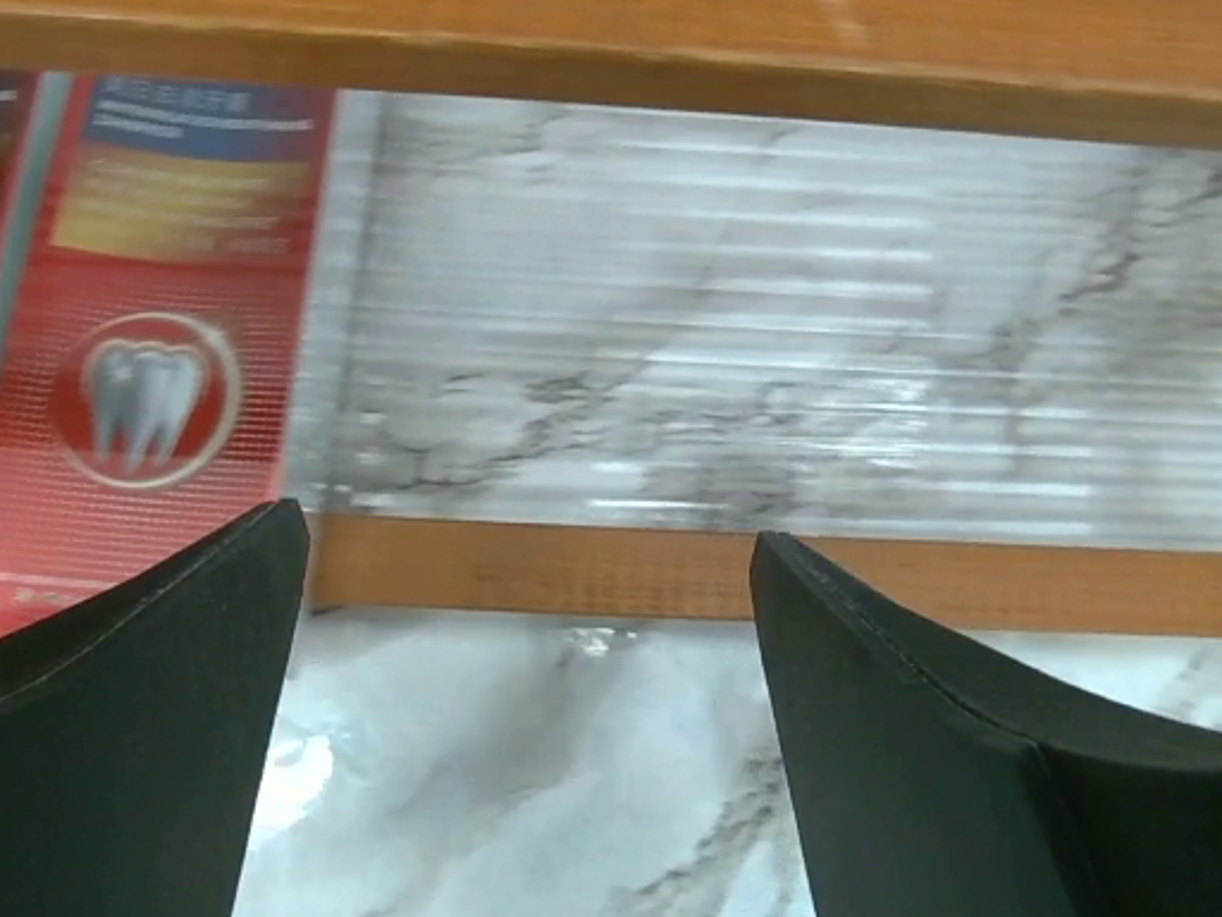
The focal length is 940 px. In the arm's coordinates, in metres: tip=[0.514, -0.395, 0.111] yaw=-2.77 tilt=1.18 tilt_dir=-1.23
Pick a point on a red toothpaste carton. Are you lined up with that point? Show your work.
Red toothpaste carton: pixel (134, 426)
Going straight down, the gripper lands at: (508, 606)
Error right in the image ~ -0.070 m
Error up in the image ~ 0.026 m
Image right, in the arm's axes = (cos(yaw), sin(yaw)) = (cos(-2.77), sin(-2.77)) = (-0.932, -0.363)
Image up, in the arm's axes = (-sin(yaw), cos(yaw)) = (0.363, -0.932)
Move = error right * image right + error up * image up = -0.070 * (-0.932, -0.363) + 0.026 * (0.363, -0.932) = (0.075, 0.001) m
Goal = tip + move = (0.514, -0.395) + (0.075, 0.001) = (0.589, -0.394) m
Distance to move = sqrt(0.075**2 + 0.001**2) = 0.075 m
Lined up (within 0.02 m)? 0.075 >= 0.02, so no
